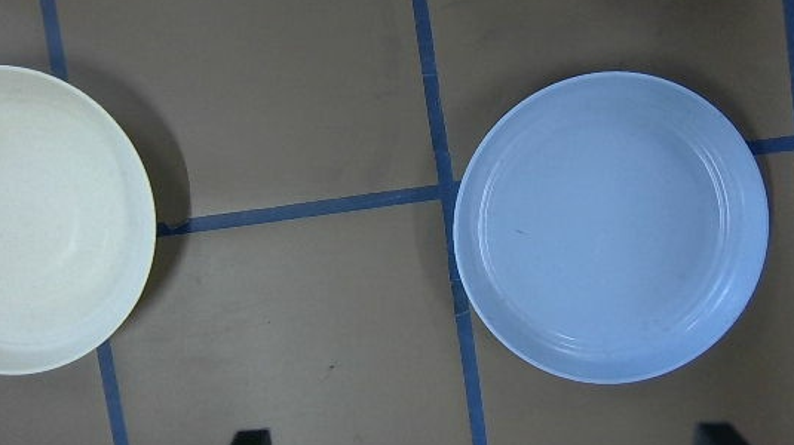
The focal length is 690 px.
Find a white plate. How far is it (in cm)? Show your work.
Pixel: (610, 215)
Opposite edges: (499, 339), (723, 115)
Size in the image = √((723 − 499)² + (339 − 115)²) = 317 px
Physical size ≈ 20.1 cm
Distance = focal length × physical size ÷ size in the image = 690 × 20.1 ÷ 317 = 43.8 cm
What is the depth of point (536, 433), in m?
0.478
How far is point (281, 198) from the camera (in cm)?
46.7
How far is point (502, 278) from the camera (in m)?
0.458
